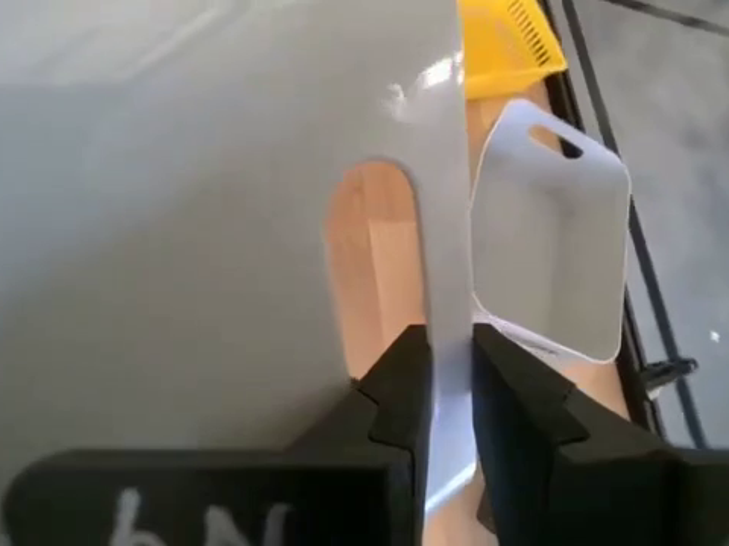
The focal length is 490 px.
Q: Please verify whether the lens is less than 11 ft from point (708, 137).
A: Yes.
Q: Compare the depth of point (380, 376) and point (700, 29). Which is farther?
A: Of point (380, 376) and point (700, 29), the more remote from the camera is point (700, 29).
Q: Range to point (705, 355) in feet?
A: Along the camera's viewing axis, point (705, 355) is 5.2 ft out.
